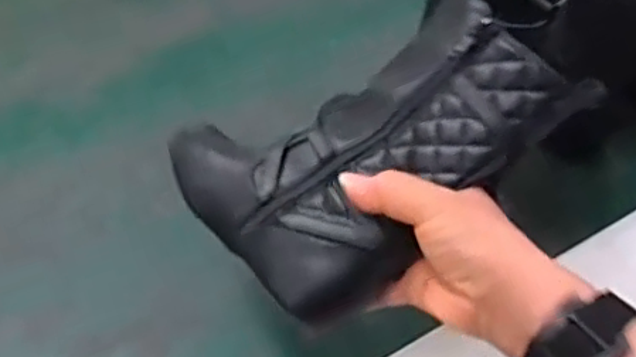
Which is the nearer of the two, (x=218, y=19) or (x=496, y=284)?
(x=496, y=284)

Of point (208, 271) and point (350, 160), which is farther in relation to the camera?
point (208, 271)

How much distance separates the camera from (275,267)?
46.1cm

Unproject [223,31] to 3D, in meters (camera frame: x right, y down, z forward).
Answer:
(-0.101, -0.156, 0.864)

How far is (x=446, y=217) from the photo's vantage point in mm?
417

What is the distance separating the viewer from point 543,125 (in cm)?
44.3

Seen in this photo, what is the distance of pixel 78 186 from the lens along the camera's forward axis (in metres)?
0.71

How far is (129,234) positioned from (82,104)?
0.20 m

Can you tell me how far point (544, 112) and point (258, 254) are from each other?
178 mm

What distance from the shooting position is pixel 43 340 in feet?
1.97

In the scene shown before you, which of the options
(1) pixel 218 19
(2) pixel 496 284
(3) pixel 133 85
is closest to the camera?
(2) pixel 496 284

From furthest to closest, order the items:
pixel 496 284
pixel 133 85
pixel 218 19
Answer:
pixel 218 19, pixel 133 85, pixel 496 284

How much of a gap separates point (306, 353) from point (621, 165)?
325 mm

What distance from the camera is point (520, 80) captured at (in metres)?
0.43

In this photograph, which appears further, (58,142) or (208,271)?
(58,142)

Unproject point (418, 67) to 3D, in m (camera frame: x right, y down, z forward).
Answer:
(0.059, -0.065, 0.475)

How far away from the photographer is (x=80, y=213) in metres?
0.69

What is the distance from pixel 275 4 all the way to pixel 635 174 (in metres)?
0.44

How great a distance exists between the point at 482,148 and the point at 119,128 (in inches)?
16.67

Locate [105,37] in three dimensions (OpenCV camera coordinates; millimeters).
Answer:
(-239, -159, 918)

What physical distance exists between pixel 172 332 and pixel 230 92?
268mm

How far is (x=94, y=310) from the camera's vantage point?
2.010 ft

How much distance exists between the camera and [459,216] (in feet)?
1.38
